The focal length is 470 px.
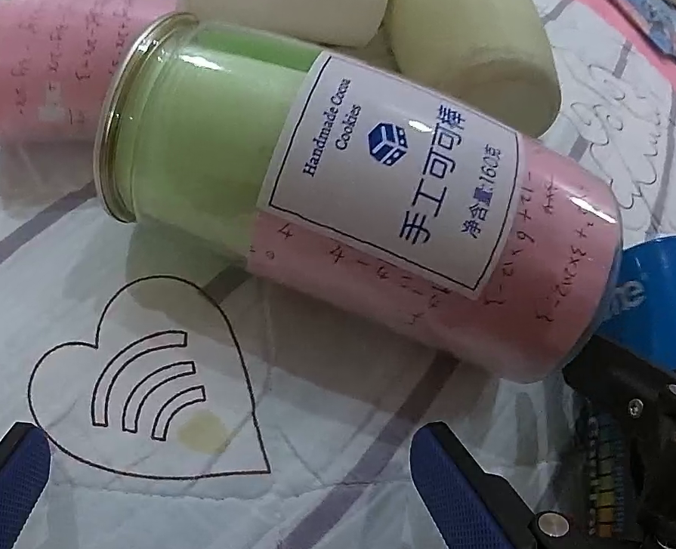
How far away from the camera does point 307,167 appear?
98 mm

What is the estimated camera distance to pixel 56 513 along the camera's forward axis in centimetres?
9.7

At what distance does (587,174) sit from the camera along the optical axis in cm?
11.3

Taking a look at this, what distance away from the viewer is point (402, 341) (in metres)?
0.145

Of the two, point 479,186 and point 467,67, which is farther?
point 467,67

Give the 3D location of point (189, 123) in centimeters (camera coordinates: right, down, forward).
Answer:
(-3.2, -3.5, 9.7)

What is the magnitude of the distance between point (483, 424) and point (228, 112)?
116 mm

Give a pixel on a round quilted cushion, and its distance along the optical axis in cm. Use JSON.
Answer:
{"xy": [237, 516], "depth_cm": 10.9}

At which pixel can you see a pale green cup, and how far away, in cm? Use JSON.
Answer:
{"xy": [464, 26], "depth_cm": 15.7}

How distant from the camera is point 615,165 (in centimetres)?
22.8

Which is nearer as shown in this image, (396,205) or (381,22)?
(396,205)

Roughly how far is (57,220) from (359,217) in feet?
0.338

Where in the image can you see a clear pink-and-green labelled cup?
(351,177)

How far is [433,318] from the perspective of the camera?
0.112m

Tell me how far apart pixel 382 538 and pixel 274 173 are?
0.100 meters

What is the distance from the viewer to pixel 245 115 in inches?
3.84

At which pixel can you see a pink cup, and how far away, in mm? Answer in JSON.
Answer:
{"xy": [57, 56], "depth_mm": 112}

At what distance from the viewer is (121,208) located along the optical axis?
0.374 feet

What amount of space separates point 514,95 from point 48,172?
0.179 m

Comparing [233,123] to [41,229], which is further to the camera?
[41,229]

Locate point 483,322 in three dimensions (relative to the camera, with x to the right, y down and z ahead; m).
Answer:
(0.036, 0.011, 0.108)
